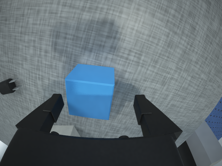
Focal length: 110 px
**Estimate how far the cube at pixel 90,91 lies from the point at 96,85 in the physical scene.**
0.7 centimeters

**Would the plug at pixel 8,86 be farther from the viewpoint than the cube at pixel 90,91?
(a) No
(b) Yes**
b

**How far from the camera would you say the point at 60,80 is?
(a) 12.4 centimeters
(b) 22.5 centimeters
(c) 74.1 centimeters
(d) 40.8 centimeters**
a

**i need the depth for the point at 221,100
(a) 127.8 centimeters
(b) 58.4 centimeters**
a

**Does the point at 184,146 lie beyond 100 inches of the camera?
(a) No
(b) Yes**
a

